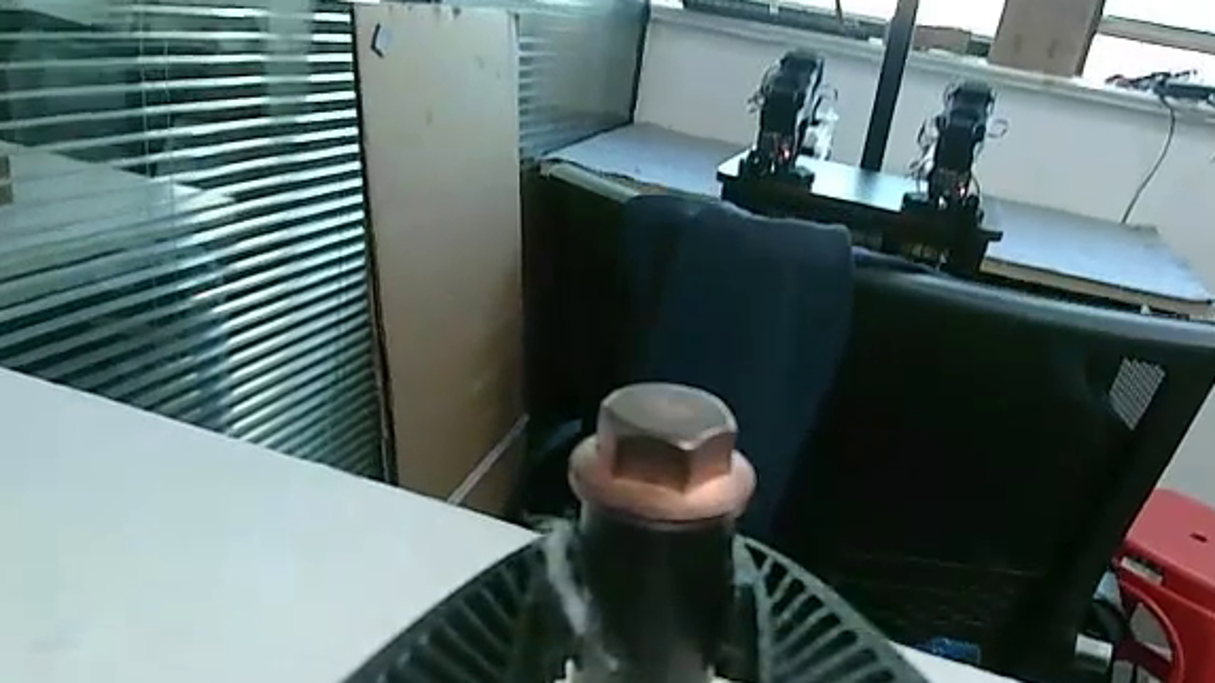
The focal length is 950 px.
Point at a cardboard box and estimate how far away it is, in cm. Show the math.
Pixel: (1046, 22)
Opposite edges: (1002, 15), (1092, 31)
Size in the image = sqrt((1092 - 1002)^2 + (31 - 15)^2) = 91 px
Actual size: about 17.4 cm
Distance = focal length * actual size / size in the image = 950 * 17.4 / 91 = 181.6 cm
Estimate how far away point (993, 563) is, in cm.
69.7
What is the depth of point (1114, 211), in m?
1.982
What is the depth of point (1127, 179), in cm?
195.6
